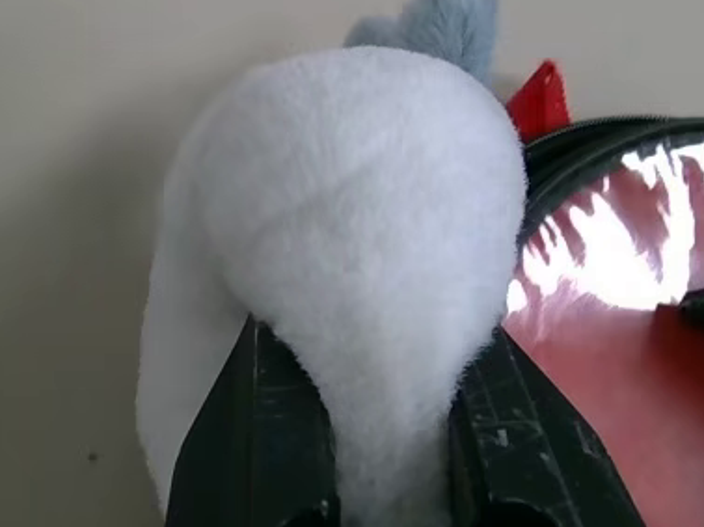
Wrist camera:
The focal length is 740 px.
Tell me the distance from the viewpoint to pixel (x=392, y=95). 0.079 m
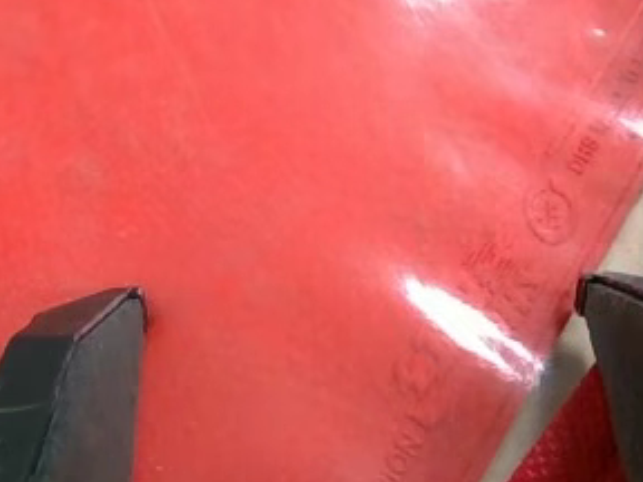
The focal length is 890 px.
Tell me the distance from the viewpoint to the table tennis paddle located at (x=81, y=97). 0.120 m
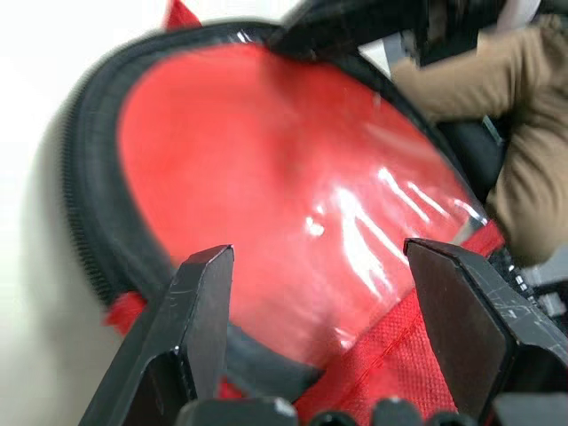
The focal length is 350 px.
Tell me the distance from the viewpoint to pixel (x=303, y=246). 0.151 m
